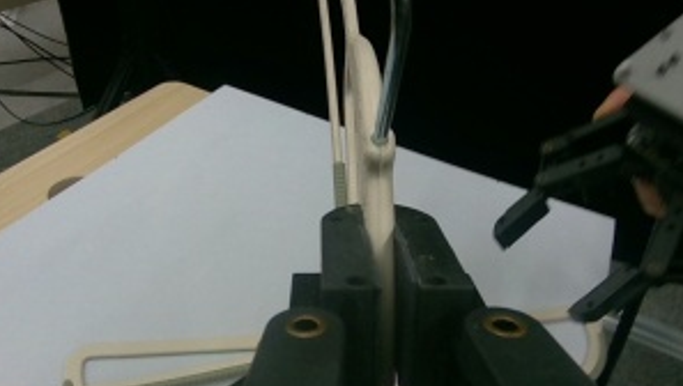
**Question:** Estimate the camera's range to the surface at (362, 361).
**Answer:** The camera is 82 millimeters from the surface at (362, 361).

**Question:** Say the depth of the surface at (288, 141).
**Answer:** Approximately 572 millimeters.

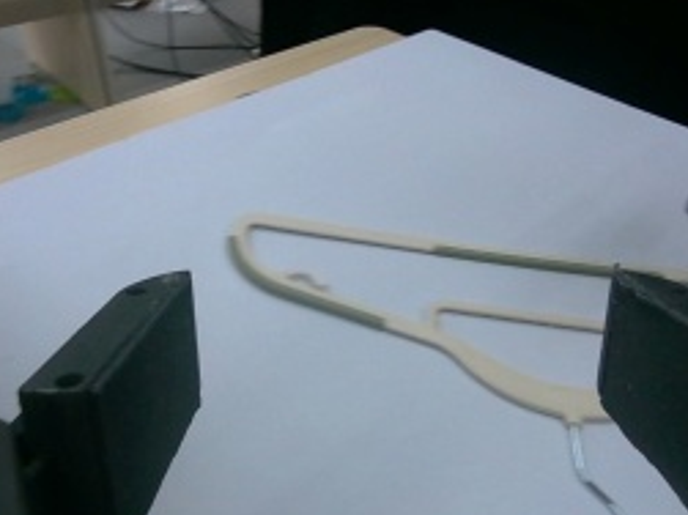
**Question:** Estimate the camera's range to the surface at (185, 20).
**Answer:** The camera is 2308 millimeters from the surface at (185, 20).

**Question:** Say the depth of the surface at (437, 94).
**Answer:** Approximately 565 millimeters.

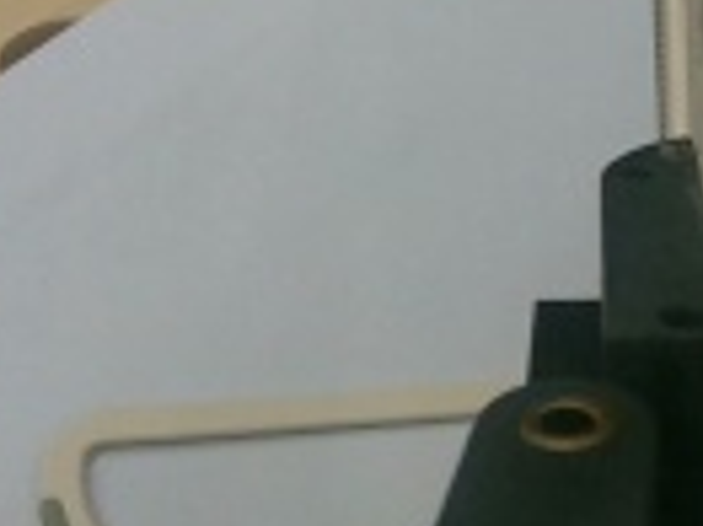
**Question:** Estimate the camera's range to the surface at (389, 158).
**Answer:** The camera is 445 millimeters from the surface at (389, 158).

**Question:** Say the depth of the surface at (426, 491).
**Answer:** Approximately 355 millimeters.

